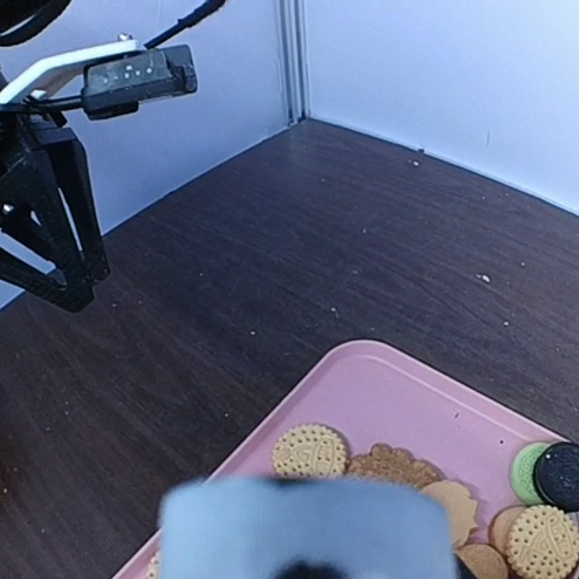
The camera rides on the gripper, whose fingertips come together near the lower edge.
whats the distance gripper tips -> the pink tray at (375, 394)
232 mm

